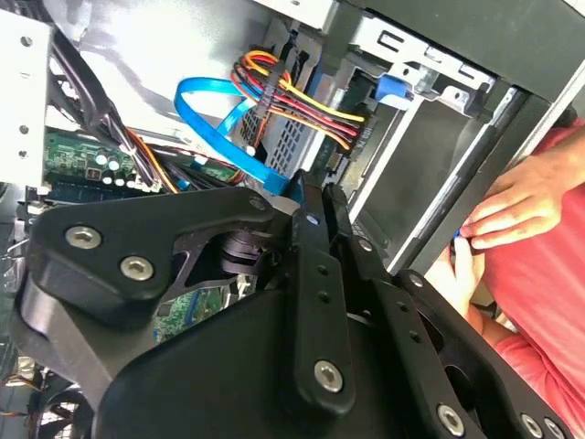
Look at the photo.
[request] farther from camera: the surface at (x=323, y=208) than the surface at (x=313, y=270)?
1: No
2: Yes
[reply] 2: Yes
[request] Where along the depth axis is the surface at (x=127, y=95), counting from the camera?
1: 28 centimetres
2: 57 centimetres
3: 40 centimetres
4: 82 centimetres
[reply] 1: 28 centimetres
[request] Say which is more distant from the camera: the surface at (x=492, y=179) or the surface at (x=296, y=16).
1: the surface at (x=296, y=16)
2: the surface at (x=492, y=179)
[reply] 2: the surface at (x=492, y=179)
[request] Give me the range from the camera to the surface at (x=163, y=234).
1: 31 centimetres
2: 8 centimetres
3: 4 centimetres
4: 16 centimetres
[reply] 2: 8 centimetres
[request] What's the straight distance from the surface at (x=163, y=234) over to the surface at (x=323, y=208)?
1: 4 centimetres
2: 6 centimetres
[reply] 2: 6 centimetres
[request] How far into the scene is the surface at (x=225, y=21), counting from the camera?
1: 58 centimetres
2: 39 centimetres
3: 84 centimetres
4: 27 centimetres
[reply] 4: 27 centimetres
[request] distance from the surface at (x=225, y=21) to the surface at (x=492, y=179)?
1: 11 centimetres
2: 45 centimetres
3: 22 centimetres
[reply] 3: 22 centimetres
